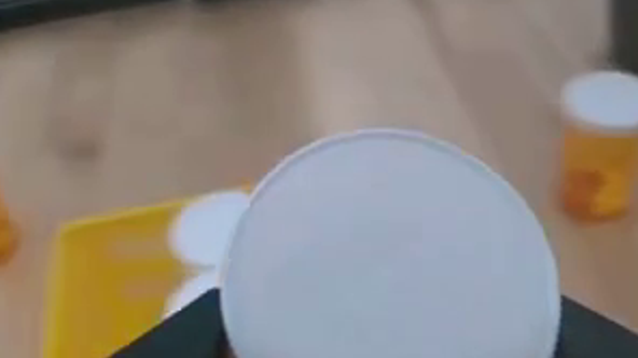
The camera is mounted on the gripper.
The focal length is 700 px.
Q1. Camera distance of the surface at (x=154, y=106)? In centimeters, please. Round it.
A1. ~50 cm

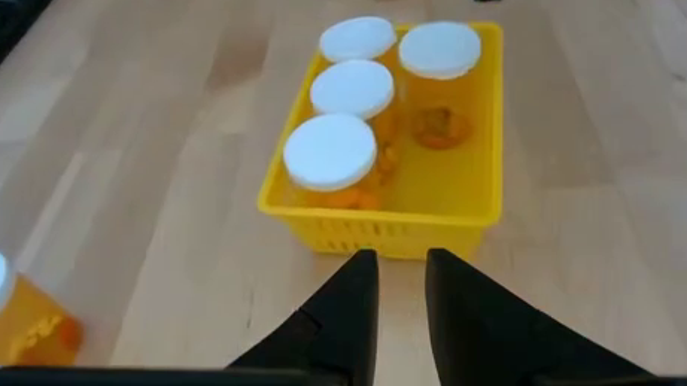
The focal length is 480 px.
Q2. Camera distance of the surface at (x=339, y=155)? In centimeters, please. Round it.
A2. ~23 cm

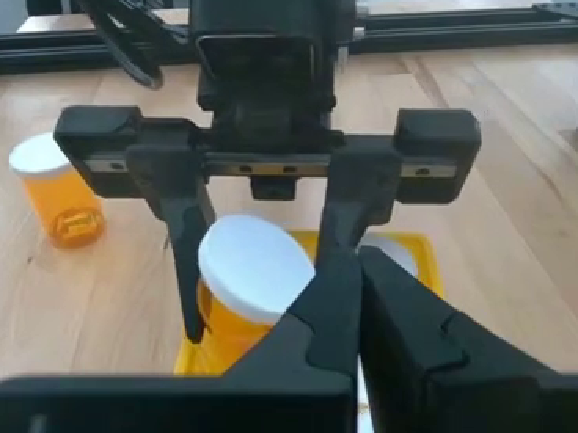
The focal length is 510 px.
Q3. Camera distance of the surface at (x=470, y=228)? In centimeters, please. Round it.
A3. ~35 cm

